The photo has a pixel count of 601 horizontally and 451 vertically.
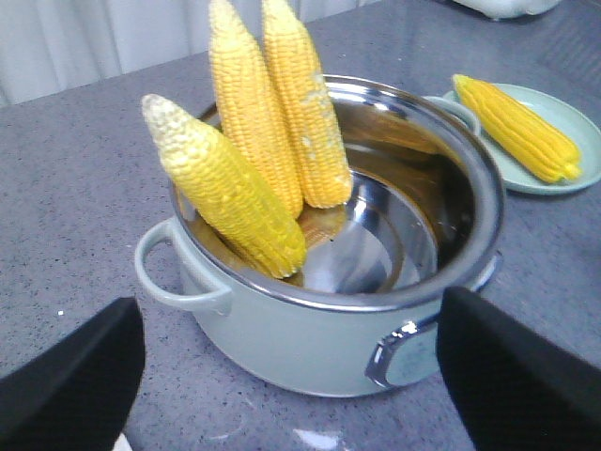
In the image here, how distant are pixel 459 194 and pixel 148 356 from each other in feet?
0.903

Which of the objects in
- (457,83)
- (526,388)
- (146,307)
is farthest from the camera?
(457,83)

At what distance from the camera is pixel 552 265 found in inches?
17.91

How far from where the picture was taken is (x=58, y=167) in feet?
1.703

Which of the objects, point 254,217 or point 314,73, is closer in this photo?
point 254,217

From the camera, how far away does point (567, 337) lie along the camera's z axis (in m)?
0.402

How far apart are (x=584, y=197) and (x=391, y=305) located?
0.382 m

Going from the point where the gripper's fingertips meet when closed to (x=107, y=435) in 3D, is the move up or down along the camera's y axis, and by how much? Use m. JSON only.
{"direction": "down", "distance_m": 0.018}

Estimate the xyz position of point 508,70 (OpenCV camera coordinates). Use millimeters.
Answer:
(326, -204, 703)

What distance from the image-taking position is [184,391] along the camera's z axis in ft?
1.168

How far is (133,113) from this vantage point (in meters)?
0.593

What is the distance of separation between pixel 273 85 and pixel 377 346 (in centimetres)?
21.2

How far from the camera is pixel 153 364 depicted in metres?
0.369

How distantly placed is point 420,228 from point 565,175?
210 millimetres

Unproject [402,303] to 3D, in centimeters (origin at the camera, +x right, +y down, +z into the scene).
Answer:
(6.3, 5.4, 26.3)

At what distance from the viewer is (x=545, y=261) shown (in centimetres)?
45.7

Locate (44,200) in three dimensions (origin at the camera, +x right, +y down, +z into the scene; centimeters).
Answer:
(-25.4, -0.6, 48.4)

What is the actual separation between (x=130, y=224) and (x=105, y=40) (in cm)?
28.9

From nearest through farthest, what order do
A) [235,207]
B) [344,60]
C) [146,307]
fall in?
1. [235,207]
2. [146,307]
3. [344,60]

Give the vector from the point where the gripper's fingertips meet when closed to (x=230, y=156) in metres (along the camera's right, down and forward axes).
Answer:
(-0.035, -0.060, 0.152)

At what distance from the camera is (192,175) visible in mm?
261

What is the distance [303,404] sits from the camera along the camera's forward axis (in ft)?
1.159

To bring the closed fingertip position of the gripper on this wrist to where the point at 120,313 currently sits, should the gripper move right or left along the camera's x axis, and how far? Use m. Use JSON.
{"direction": "left", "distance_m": 0.039}

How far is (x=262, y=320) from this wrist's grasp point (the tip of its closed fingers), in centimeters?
16.8

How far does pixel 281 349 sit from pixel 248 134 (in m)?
0.157

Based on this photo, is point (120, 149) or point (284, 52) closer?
point (284, 52)

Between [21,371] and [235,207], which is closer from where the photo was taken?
[21,371]
